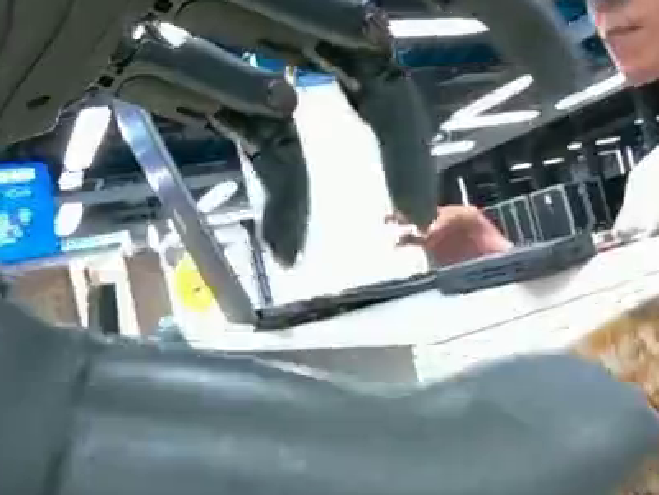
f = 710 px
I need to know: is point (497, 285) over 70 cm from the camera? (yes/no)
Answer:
no
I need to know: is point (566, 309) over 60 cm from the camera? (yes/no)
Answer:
no
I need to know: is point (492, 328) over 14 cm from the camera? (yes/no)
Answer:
yes
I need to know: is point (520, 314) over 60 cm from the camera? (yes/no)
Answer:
no
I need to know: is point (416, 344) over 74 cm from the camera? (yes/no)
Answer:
no
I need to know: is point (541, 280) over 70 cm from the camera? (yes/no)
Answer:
no
